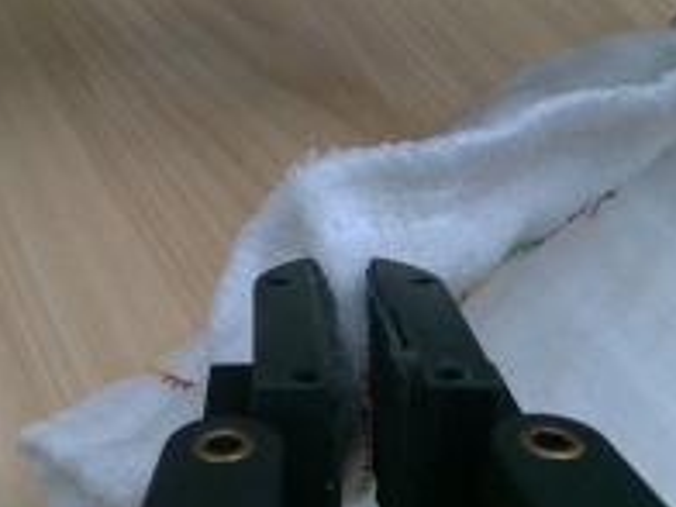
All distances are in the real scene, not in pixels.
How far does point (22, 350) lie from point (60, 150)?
6.3 cm

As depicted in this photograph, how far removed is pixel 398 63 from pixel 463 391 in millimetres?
199

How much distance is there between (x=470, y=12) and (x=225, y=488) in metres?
0.26

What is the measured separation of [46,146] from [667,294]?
182 mm

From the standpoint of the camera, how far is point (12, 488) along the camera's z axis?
0.15 metres

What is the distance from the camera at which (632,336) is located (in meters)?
0.21

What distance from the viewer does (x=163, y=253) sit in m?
0.19

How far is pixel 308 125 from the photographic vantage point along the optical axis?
0.23 meters

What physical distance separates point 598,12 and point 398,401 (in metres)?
0.27

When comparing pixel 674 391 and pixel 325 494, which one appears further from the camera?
pixel 674 391

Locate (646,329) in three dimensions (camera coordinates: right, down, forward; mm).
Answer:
(86, 21, 215)

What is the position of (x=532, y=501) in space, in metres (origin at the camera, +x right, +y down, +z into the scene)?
(0.016, 0.021, 0.064)

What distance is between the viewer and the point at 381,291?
0.326 feet

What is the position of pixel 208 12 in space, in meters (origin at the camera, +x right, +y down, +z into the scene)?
(-0.044, -0.082, 0.253)

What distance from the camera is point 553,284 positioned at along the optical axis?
0.22 meters

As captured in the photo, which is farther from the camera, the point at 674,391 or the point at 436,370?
the point at 674,391

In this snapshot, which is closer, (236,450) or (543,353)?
(236,450)

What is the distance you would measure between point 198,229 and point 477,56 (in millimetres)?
129

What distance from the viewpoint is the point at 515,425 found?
0.07 metres

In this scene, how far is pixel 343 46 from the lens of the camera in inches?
10.19

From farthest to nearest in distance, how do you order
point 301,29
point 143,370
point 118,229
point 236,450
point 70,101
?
point 301,29 → point 70,101 → point 118,229 → point 143,370 → point 236,450

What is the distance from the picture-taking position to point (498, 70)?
10.65 inches

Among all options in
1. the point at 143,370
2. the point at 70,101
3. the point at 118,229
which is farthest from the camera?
the point at 70,101
